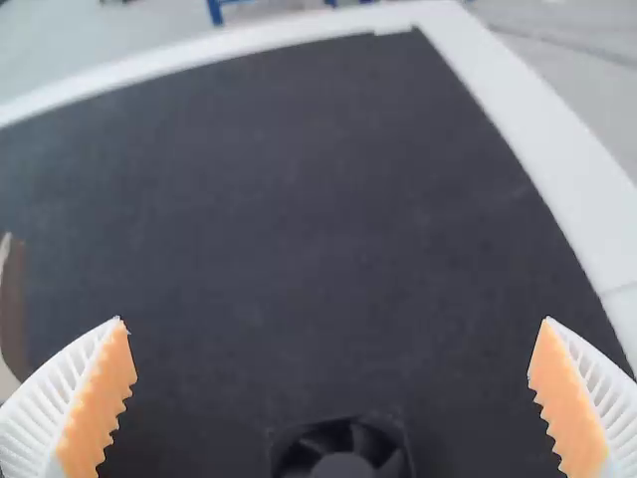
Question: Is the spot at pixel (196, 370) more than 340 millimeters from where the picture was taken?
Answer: Yes

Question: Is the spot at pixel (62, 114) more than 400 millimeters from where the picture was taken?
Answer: Yes

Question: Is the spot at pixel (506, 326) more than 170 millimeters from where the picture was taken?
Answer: Yes

